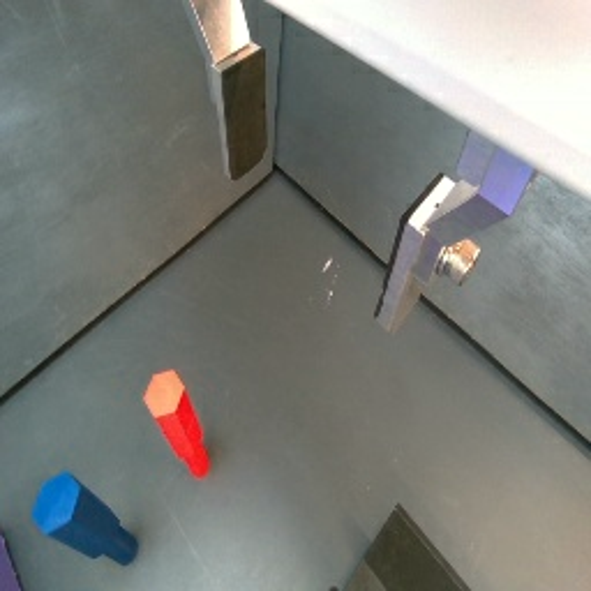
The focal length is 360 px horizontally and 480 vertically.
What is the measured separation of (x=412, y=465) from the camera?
28.5cm

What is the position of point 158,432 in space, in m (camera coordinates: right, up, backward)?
(-0.107, -0.083, -0.297)

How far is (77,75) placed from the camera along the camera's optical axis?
0.322 metres

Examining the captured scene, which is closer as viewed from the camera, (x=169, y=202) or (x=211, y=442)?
(x=211, y=442)

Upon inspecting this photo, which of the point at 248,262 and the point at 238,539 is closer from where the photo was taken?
the point at 238,539

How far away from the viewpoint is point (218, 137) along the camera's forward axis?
395mm

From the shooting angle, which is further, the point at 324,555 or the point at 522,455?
the point at 522,455

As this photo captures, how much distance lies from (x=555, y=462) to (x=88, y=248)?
422 mm

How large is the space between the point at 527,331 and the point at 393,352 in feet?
0.360

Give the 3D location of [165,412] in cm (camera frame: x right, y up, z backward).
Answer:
(-6.8, -4.7, -19.9)

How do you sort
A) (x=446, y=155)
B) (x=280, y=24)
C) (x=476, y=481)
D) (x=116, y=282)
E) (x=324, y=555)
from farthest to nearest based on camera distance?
(x=280, y=24)
(x=116, y=282)
(x=446, y=155)
(x=476, y=481)
(x=324, y=555)

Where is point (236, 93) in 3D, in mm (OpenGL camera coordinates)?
(-22, 66, -154)

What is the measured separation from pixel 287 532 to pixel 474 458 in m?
0.155

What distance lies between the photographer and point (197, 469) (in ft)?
0.870

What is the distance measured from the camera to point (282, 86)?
40.5 cm

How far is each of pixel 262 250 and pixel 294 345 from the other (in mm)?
94

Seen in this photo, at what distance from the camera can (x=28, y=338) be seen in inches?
12.25

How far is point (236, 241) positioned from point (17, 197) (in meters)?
0.196

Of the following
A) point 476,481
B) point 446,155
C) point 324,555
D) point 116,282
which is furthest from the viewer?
point 116,282

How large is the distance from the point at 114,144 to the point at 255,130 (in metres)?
0.231

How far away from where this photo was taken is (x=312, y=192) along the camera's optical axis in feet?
1.374

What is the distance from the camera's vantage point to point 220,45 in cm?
14.3

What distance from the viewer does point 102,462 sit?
0.286 metres
